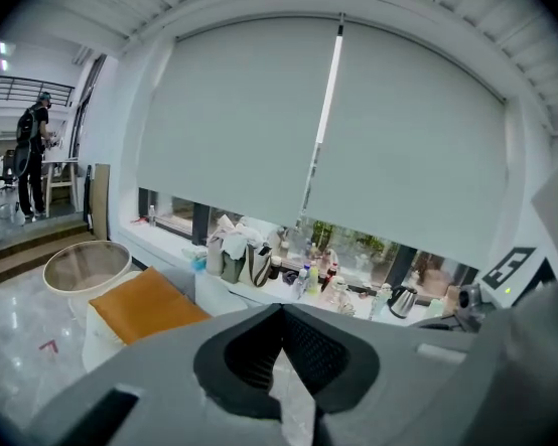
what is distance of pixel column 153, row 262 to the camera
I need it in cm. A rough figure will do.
Roughly 112 centimetres from the viewpoint.
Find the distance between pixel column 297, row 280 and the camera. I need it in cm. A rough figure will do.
Roughly 87 centimetres from the viewpoint.
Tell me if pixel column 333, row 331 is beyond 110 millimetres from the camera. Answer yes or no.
No.
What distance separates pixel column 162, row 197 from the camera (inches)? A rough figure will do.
Its depth is about 61 inches.
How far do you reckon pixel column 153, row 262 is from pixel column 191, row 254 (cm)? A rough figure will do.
Straight line: 51 centimetres.
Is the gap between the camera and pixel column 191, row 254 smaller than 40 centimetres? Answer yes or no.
No.
